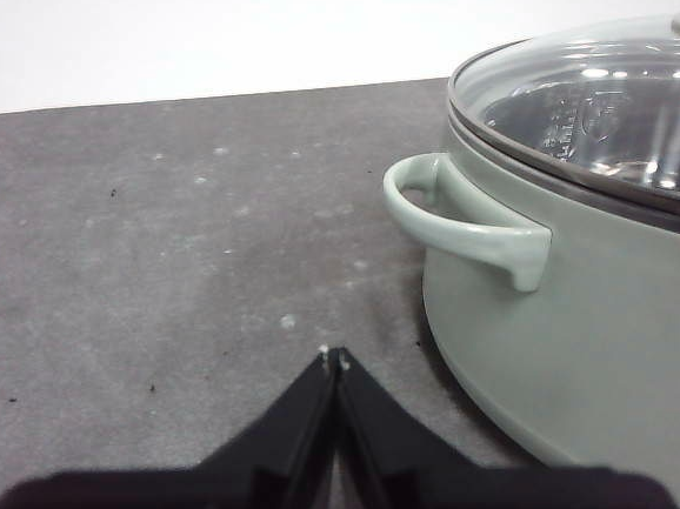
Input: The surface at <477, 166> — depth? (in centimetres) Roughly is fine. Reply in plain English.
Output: The surface at <477, 166> sits 20cm from the camera.
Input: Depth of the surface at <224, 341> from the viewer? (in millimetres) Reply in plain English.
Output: The camera sees the surface at <224, 341> at a depth of 316mm.
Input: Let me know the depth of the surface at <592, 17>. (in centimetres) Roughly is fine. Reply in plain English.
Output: The range from the camera to the surface at <592, 17> is 76cm.
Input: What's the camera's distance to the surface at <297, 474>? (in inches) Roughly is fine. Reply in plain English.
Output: The surface at <297, 474> appears at a camera distance of 3in.
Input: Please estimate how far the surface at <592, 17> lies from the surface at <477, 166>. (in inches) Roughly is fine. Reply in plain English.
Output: distance from the surface at <592, 17> to the surface at <477, 166> is roughly 27in
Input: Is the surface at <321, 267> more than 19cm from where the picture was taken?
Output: yes
